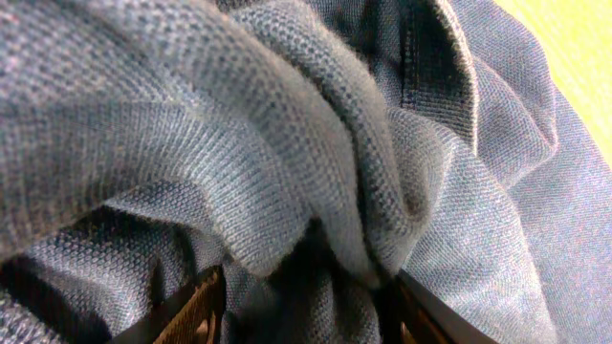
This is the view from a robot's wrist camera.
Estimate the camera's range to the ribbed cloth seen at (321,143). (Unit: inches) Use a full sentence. From the lens, the ribbed cloth is about 2.7 in away.
